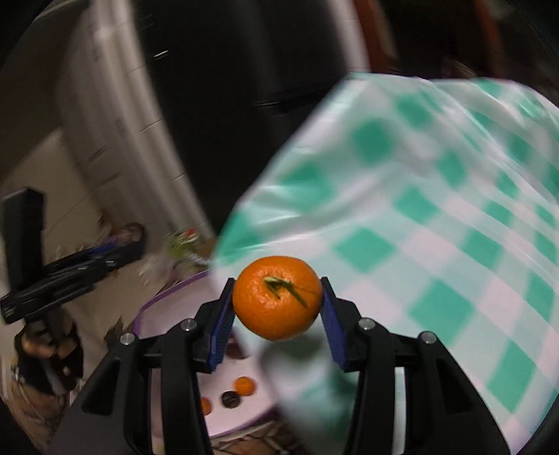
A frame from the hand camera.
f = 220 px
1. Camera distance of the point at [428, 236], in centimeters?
about 20.4 cm
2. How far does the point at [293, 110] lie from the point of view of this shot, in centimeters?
about 56.3 cm
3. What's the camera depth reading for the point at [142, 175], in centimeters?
about 100.8 cm
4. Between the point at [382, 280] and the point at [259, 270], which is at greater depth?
the point at [382, 280]
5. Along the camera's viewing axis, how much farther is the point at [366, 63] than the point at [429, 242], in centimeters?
about 59.9 cm
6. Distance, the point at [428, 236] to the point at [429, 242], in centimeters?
about 1.1 cm
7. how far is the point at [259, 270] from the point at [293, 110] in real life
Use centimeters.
about 59.1 cm
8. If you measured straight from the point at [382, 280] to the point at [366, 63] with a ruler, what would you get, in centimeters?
about 114.1 cm
